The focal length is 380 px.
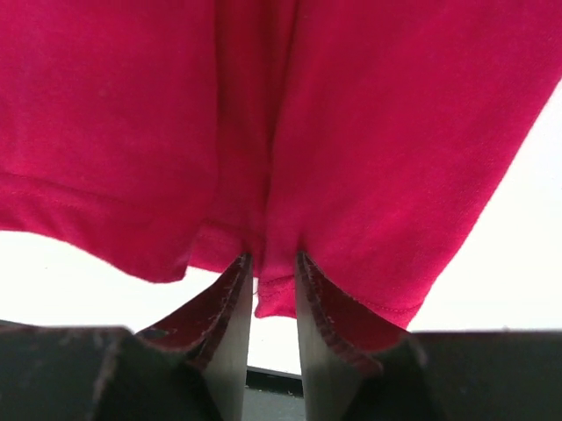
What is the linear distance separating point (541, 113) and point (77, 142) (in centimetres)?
14.7

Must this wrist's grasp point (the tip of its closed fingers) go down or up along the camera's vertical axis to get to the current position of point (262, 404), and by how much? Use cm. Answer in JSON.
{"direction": "down", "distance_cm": 10.0}

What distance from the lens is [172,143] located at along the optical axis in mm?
120

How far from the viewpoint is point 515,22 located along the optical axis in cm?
10.0

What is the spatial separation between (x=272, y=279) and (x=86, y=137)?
8.4 cm

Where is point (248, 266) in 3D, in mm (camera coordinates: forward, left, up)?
(125, 11, -18)

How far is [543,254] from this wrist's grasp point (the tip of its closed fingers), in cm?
10.9

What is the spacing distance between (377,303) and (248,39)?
109mm

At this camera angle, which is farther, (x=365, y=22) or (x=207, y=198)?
(x=207, y=198)

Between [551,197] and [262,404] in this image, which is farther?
[262,404]

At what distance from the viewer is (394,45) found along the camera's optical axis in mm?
104

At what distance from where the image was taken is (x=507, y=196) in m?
0.135

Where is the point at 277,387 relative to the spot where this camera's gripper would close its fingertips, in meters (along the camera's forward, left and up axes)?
(0.069, -0.002, -0.086)

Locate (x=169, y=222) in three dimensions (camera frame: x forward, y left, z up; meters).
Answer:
(0.134, 0.040, -0.004)

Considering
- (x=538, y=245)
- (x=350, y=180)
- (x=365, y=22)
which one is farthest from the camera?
(x=538, y=245)

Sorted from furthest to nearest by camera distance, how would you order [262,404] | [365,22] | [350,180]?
1. [262,404]
2. [350,180]
3. [365,22]

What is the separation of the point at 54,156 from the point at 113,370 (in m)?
0.116

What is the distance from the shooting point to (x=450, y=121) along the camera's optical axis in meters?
0.115

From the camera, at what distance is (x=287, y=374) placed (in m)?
0.202

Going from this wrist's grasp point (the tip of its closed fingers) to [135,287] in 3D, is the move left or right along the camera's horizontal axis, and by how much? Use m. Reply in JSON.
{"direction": "left", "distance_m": 0.061}

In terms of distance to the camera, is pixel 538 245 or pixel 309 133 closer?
pixel 309 133

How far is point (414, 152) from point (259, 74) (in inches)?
2.14

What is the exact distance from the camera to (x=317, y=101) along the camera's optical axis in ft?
0.368

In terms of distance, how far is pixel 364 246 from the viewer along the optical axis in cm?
14.2

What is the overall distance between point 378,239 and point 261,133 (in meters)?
0.058

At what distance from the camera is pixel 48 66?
10.8 centimetres

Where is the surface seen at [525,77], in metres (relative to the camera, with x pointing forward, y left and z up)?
(0.106, -0.069, 0.037)
